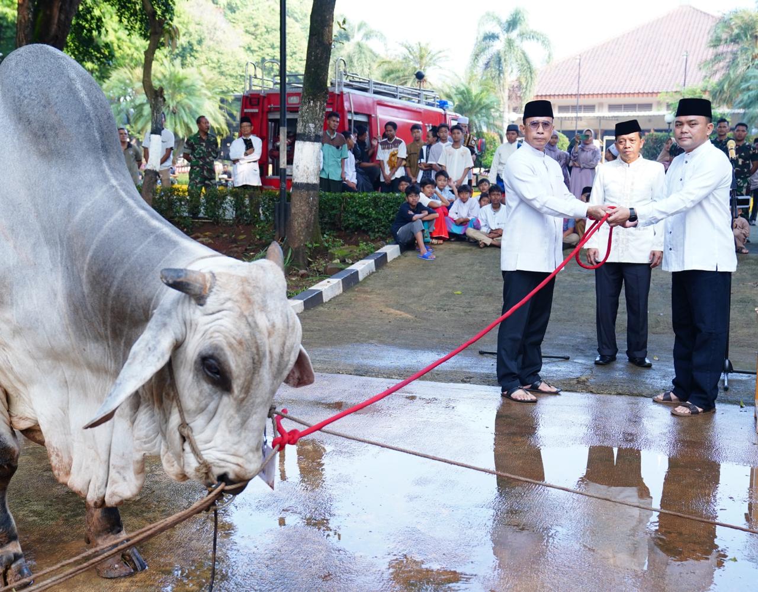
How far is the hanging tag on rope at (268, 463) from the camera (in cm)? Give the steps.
Endpoints: (265, 430), (273, 489)
Physical span ≈ 19.7 cm
Apparent span = sqrt((273 - 265)^2 + (489 - 430)^2) = 60 px
Focal length ≈ 870 px
Depth = focal length * physical span / apparent span = 870 * 19.7 / 60 = 285.6 cm
